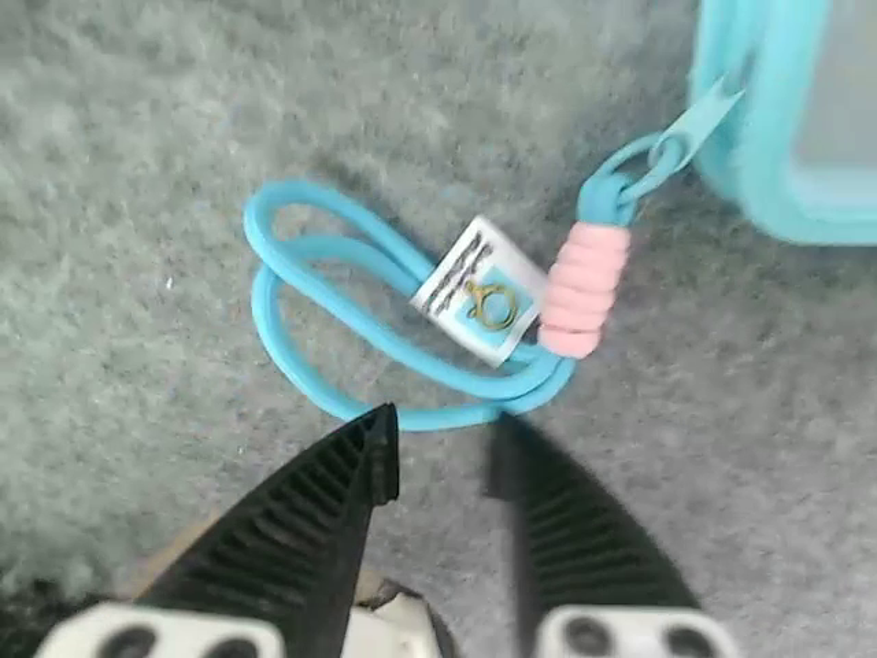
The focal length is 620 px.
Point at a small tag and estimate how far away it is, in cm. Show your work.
Pixel: (483, 294)
Opposite edges: (452, 336), (520, 250)
Span in the image = sqrt((520 - 452)^2 + (336 - 250)^2) = 110 px
Physical span: about 2.9 cm
Distance from the camera = focal length * physical span / span in the image = 620 * 2.9 / 110 = 16.3 cm
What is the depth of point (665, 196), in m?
0.151
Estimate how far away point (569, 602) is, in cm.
8.0
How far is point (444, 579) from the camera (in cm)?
20.0
